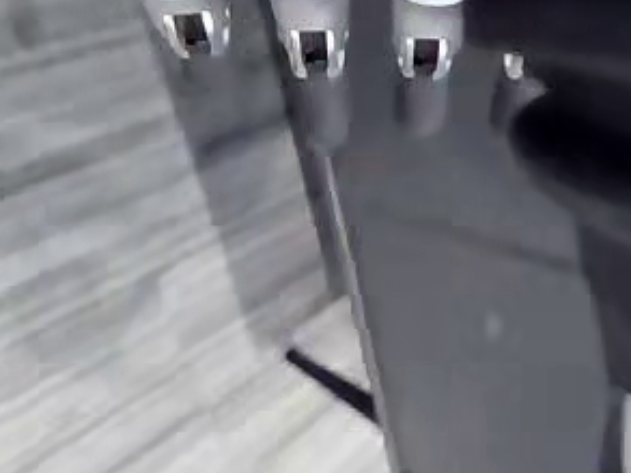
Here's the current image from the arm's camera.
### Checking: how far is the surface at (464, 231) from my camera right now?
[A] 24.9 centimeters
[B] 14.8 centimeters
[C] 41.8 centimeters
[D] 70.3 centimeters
[C] 41.8 centimeters

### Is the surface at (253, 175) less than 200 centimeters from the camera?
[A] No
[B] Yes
[B] Yes

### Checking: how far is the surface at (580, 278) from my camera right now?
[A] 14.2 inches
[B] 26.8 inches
[A] 14.2 inches

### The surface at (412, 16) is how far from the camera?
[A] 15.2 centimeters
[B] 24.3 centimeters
[A] 15.2 centimeters

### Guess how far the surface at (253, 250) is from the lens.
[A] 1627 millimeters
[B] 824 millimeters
[B] 824 millimeters

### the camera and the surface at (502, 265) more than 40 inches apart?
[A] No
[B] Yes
[A] No

